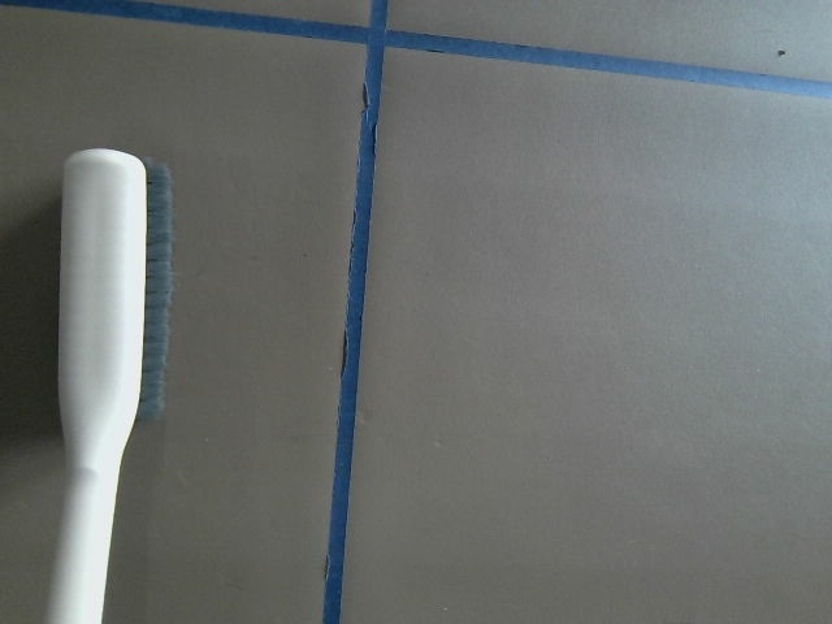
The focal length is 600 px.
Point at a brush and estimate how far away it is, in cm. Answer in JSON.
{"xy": [117, 233], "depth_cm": 30.1}
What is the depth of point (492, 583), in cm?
37.0
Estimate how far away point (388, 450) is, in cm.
36.4
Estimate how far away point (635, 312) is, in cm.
37.7
